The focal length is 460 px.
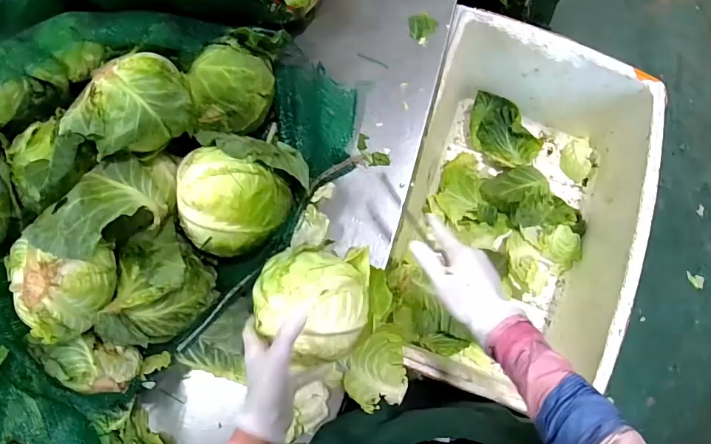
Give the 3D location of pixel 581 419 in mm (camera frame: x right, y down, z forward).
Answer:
(198, 159, 326)

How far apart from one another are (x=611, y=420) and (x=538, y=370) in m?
0.09

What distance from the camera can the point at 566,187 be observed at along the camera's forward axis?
3.379 feet

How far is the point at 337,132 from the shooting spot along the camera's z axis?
64.7cm

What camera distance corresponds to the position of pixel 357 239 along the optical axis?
0.62 metres

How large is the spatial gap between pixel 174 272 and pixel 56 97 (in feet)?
1.02

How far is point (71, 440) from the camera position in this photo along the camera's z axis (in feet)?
1.81

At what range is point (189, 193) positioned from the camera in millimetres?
508

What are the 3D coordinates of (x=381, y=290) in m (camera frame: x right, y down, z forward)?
(0.032, 0.083, 0.552)

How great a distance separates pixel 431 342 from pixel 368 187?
447mm

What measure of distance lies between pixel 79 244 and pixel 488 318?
446 mm

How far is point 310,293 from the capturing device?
481mm

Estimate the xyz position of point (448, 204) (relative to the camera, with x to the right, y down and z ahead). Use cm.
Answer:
(21.1, -4.2, 102.2)

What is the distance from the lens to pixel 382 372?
1.976 feet

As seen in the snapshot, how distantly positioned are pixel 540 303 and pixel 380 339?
21.56 inches

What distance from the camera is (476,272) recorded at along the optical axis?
18.45 inches

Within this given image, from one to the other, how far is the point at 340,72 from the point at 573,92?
0.55 m

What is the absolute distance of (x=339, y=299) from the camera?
0.48m
